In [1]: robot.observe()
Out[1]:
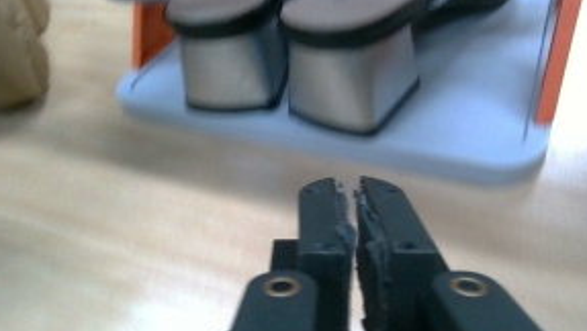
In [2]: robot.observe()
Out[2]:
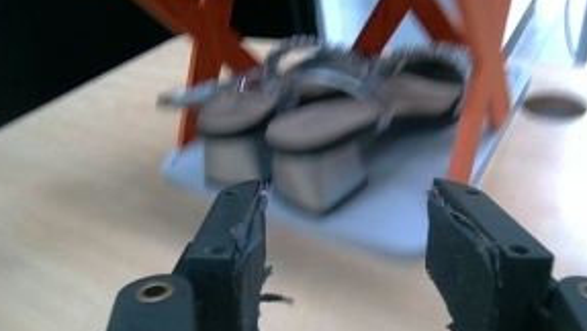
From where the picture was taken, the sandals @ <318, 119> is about 28.7 cm away.
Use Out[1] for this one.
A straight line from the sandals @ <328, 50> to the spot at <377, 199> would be 10.5 cm long.
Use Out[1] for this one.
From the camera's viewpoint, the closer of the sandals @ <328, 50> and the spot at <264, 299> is the spot at <264, 299>.
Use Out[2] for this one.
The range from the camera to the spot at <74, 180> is 40.6 cm.
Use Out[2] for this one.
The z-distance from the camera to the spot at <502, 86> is 29.9 cm.
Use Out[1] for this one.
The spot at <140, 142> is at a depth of 25.2 cm.
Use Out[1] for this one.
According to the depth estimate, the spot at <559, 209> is 17.0 cm from the camera.
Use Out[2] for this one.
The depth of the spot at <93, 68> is 126.8 cm.
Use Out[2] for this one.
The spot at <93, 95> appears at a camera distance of 56.9 cm.
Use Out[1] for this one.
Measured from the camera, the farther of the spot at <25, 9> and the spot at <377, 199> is the spot at <25, 9>.
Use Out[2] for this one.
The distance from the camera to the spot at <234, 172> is 31.7 cm.
